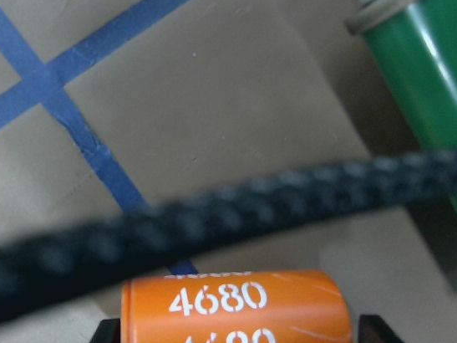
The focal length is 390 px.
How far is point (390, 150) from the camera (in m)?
0.174
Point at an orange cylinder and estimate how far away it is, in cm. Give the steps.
Location: (270, 327)
Opposite edges: (121, 328), (350, 328)
Size in pixels = 350 - 121 = 229 px
True size ≈ 7.4 cm
Distance from the camera = focal length × true size / size in pixels = 390 × 7.4 / 229 = 12.6 cm
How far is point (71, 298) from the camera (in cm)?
16.0
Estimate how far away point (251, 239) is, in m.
0.171
